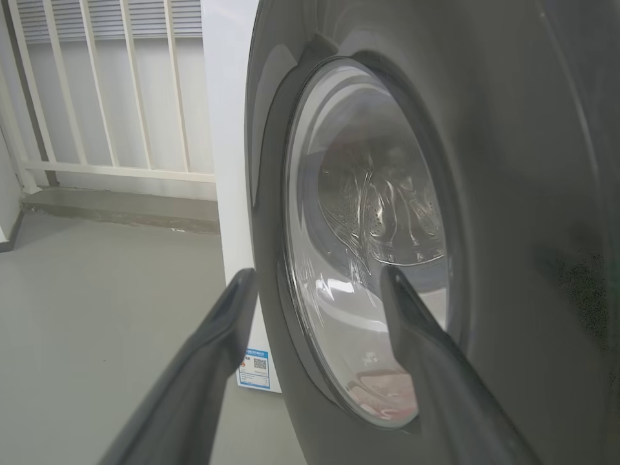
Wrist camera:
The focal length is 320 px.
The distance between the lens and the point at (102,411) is 0.7 m.
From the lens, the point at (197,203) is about 1.5 m away.
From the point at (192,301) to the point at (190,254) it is 0.3 m.
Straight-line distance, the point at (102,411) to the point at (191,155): 1.0 m.
